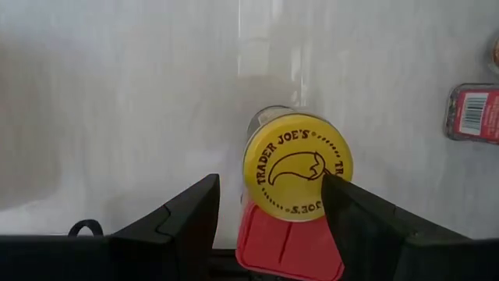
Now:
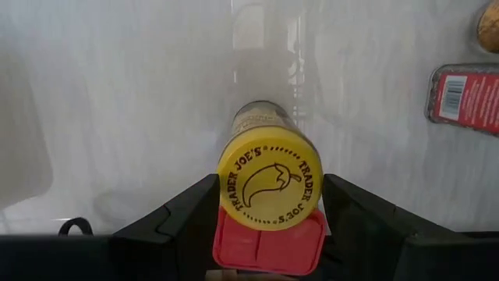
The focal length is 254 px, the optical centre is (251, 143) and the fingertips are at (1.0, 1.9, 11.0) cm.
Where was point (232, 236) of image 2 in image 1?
[259, 230]
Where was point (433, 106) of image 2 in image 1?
[452, 123]
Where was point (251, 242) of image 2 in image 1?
[278, 237]
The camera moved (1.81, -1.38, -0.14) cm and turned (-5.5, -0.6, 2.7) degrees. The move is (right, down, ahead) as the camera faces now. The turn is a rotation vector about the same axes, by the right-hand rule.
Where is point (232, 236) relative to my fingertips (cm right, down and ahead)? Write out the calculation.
In image 1: (259, 230)
Lens distortion: small
Corrected for the turn = (259, 230) rotated by (5.5, 0.6, -2.7) degrees = (265, 203)
Parallax in x = 265 - 232 = 33 px
Pixels from centre = 265 - 251 = 14 px
Depth = (focal length · move right - pixels from centre · move ahead) / parallax = (254 · 1.81 - 14 · (-0.14)) / 33 = (459.74 - (-1.96)) / 33 = 461.7 / 33 = 14.0 cm
Right of the camera = (x - centre x) · depth / focal length = (232 - 251) · 14.0 / 254 = -1.0 cm
Down from the camera = (y - centre y) · depth / focal length = (236 - 143) · 14.0 / 254 = 5.1 cm
From the fingertips = (right, down, depth) - fingertips = (-1.0, 5.1, 14.0) - (1.0, 1.9, 11.0) = (-2.0, 3.2, 3.0) cm
Would the fingertips close on that exact spot? no
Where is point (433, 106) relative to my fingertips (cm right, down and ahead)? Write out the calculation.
In image 1: (452, 123)
Lens distortion: small
Corrected for the turn = (452, 123) rotated by (5.5, 0.6, -2.7) degrees = (457, 88)
Parallax in x = 457 - 433 = 24 px
Pixels from centre = 457 - 251 = 206 px
Depth = (focal length · move right - pixels from centre · move ahead) / parallax = (254 · 1.81 - 206 · (-0.14)) / 24 = (459.74 - (-28.84)) / 24 = 488.58 / 24 = 20.4 cm
Right of the camera ≈ 14.8 cm
Down from the camera ≈ -3.0 cm
From the fingertips = (right, down, depth) - fingertips = (14.8, -3.0, 20.4) - (1.0, 1.9, 11.0) = (13.8, -4.9, 9.4) cm
Would the fingertips close on that exact spot? no
